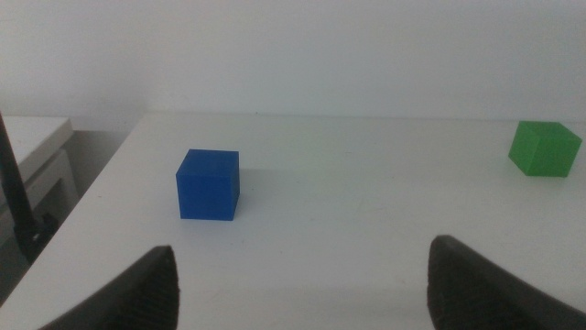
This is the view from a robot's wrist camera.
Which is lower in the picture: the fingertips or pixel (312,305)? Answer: pixel (312,305)
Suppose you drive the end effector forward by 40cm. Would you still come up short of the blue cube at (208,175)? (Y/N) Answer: N
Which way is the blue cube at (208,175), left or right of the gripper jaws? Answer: left
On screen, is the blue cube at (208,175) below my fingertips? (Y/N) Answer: N
